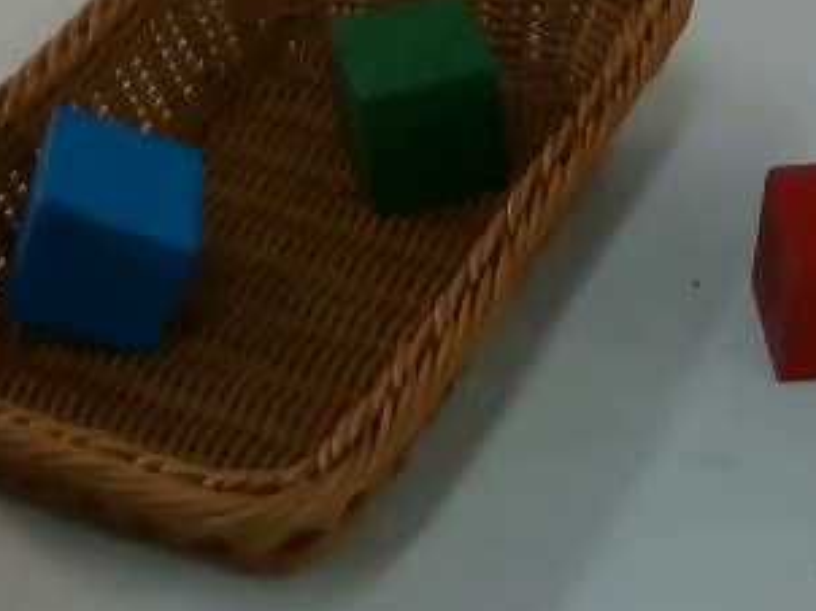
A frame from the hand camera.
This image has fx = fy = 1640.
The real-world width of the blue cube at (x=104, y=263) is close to five centimetres.
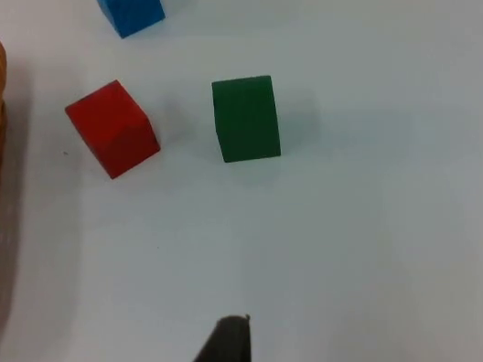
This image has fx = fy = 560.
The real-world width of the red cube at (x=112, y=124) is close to five centimetres.
